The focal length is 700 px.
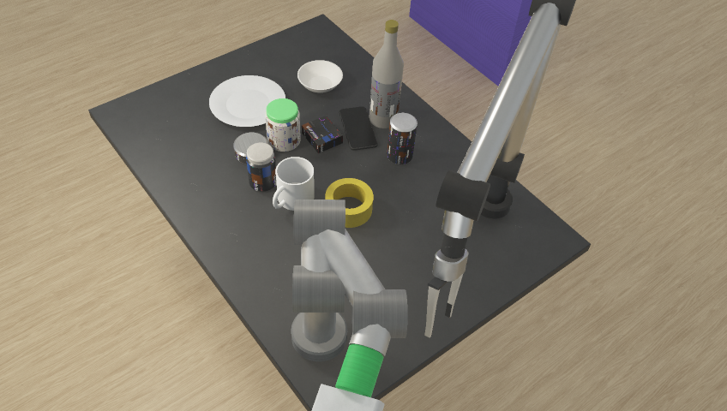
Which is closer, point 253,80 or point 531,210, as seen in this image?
point 531,210

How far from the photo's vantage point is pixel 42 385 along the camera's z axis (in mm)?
2010

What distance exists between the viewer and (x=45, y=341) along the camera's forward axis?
82.62 inches

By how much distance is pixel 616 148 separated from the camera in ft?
8.939

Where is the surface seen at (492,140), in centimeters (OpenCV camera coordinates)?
(22.3, -11.2, 121.3)

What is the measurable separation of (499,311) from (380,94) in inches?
24.09

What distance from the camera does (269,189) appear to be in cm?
167.8

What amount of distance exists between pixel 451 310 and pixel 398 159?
19.84 inches

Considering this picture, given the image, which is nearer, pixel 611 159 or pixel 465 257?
pixel 465 257

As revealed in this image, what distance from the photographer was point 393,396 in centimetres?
203.6

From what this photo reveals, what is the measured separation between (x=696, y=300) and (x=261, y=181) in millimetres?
1522

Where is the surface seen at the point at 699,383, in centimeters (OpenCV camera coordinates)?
(100.6, 53.3, 210.7)

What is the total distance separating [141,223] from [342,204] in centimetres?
130.9

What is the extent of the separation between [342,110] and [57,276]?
110.7 cm

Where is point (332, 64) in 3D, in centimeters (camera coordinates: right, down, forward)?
(-8.6, -38.9, 194.0)

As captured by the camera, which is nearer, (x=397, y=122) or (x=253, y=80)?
(x=397, y=122)

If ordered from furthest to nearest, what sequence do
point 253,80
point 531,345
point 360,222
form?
1. point 531,345
2. point 253,80
3. point 360,222

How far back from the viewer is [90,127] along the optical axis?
2.672 metres

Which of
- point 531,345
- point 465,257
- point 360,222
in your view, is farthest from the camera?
point 531,345

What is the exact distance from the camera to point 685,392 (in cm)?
208.5

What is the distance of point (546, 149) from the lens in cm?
270.5

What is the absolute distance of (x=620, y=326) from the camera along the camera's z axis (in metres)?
2.219

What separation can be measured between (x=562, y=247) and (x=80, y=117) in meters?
1.939
